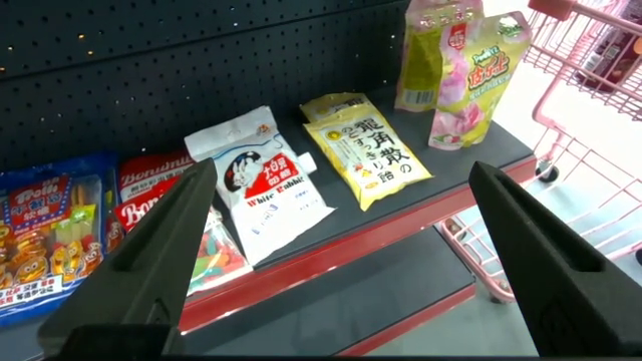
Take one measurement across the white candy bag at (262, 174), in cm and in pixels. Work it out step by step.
Real span ≈ 12.4 cm
Edges: (223, 199), (295, 154)
Apparent span = √((295 − 223)² + (199 − 154)²) = 85 px
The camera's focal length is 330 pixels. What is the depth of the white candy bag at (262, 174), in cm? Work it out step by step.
Distance = focal length × real span ÷ apparent span = 330 × 12.4 ÷ 85 = 48.1 cm
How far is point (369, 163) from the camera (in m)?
0.51
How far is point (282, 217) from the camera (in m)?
0.44
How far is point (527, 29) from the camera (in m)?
0.50
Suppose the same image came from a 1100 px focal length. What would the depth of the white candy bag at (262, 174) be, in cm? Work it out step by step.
Distance = focal length × real span ÷ apparent span = 1100 × 12.4 ÷ 85 = 160.5 cm
